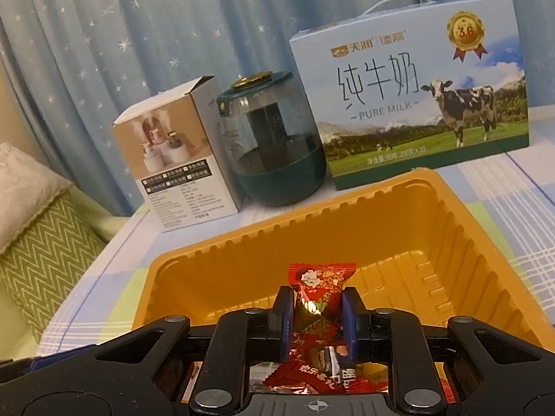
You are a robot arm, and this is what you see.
- Sliding the orange plastic tray near 422,253 straight sideways out of the frame, which way is the shorter trip, right or left?
- right
- Drag the orange plastic tray near 422,253 horizontally toward the nearest side edge of the frame. Which of its sides is at the back, right or left?
- left
